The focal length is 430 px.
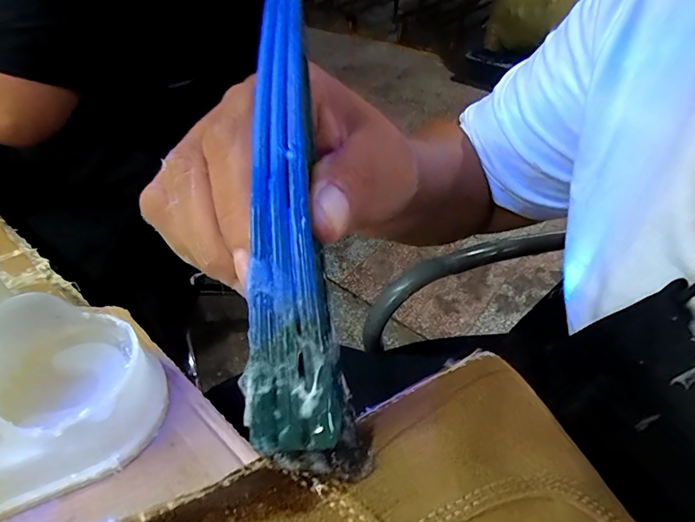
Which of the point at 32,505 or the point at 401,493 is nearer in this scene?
the point at 401,493

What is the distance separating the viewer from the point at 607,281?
0.771 feet

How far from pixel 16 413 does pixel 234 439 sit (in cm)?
12.8

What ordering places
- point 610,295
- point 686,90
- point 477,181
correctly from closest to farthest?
point 686,90 → point 610,295 → point 477,181

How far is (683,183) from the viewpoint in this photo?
0.19 meters

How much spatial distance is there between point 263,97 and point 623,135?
0.20 m

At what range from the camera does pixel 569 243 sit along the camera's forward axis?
264 millimetres

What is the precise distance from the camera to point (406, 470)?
0.12 metres

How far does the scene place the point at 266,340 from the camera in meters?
0.11

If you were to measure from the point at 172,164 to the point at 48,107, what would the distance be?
46.5 centimetres

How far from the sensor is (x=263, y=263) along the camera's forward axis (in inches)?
4.28

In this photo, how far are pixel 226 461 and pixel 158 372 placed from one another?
0.252 feet

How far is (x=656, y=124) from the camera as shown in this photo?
0.21 metres

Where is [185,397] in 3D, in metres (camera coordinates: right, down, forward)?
(-0.115, 0.096, 0.304)

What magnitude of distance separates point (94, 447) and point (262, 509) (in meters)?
0.20

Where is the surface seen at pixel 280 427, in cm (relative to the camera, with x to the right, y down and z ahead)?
(-1.8, 4.3, 11.3)

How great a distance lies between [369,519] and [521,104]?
266 mm

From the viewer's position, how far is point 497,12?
238.4 cm

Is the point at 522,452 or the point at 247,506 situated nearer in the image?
the point at 247,506

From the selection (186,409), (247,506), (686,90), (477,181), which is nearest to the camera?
(247,506)

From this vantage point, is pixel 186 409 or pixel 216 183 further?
pixel 186 409

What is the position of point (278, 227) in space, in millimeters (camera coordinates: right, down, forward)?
(-18, -9, 109)

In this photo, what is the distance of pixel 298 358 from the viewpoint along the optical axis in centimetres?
11.1
